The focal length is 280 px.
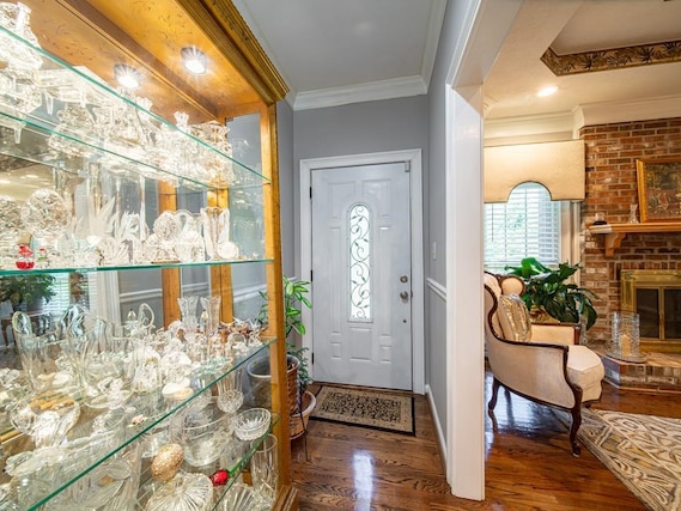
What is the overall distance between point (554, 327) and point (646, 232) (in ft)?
5.43

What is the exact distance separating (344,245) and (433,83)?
1.50 meters

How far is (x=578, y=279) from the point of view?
304 cm

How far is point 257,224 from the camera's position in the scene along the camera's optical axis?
1297 mm

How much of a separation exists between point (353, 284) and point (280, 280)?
4.72 ft

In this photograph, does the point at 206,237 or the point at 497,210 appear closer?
the point at 206,237

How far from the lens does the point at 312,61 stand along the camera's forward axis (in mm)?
2197

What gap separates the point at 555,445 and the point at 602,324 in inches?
71.3

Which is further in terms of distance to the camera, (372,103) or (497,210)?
(497,210)

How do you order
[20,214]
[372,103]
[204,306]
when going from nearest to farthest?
[20,214]
[204,306]
[372,103]

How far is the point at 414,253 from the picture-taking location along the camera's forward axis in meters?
2.50

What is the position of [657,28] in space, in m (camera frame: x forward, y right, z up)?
(2.04, 2.33, 1.67)

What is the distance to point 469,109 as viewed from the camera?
1401mm

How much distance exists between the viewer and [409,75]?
2.39 meters

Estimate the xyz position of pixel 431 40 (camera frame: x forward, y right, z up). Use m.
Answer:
(1.95, 0.64, 1.52)

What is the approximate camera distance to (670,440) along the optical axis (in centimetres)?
184

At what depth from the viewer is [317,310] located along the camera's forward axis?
2739mm

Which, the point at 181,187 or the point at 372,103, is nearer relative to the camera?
the point at 181,187

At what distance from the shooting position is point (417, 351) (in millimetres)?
2497

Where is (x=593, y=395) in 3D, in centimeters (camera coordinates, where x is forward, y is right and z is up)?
(188, 170, -94)

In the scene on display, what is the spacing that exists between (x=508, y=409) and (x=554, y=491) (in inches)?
30.5

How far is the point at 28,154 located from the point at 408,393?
108 inches

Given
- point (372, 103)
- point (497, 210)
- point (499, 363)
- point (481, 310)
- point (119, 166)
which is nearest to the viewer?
point (119, 166)
